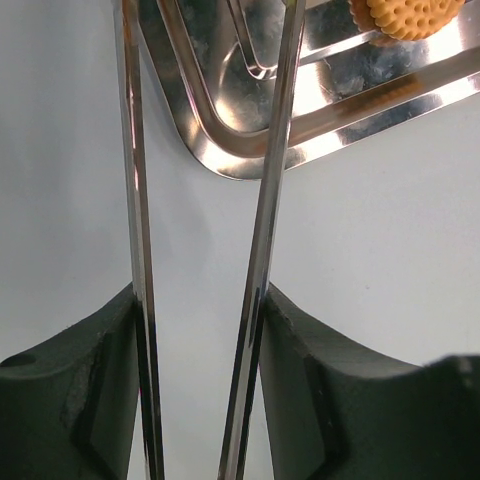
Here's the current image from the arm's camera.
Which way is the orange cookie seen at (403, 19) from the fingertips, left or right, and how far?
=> Right 9 cm.
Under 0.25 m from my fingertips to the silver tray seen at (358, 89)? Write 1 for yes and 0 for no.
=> 1
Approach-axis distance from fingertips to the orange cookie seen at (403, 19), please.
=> 10 cm.
